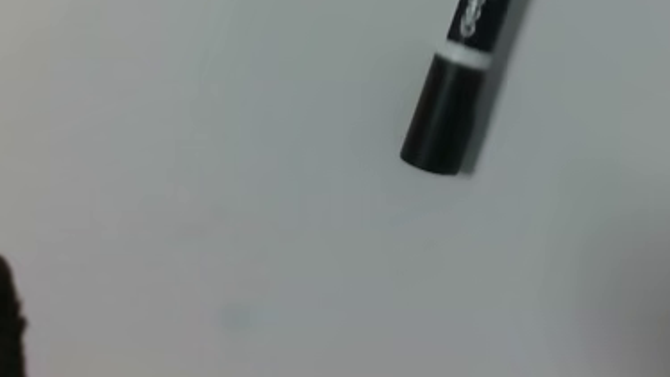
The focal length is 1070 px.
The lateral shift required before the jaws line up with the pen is 8 mm right.
